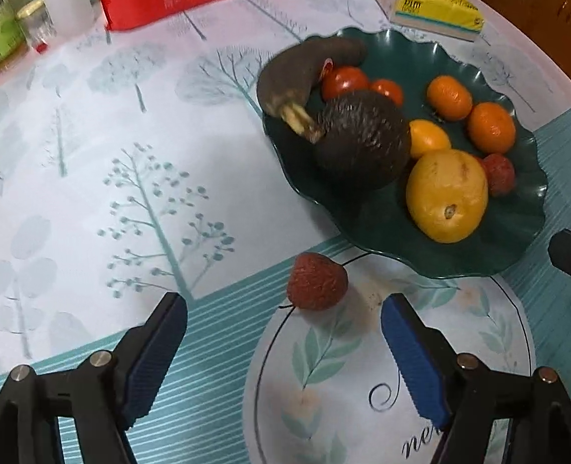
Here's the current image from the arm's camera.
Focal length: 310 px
camera range to the dark green wavy plate at pixel (516, 229): 17.6 cm
deeper object, the blackened banana at pixel (306, 61) vs the dark avocado at pixel (360, 139): The blackened banana
the yellow tissue box at pixel (431, 4) vs the lychee at pixel (498, 174) nearer: The lychee
the yellow lemon at pixel (446, 193) range from camera: 14.8 cm
the dark avocado at pixel (360, 139) distance from the yellow lemon at pixel (446, 193): 5.5 cm
measured distance the dark green wavy plate at pixel (516, 229) to the spot at (116, 300): 27.2 cm
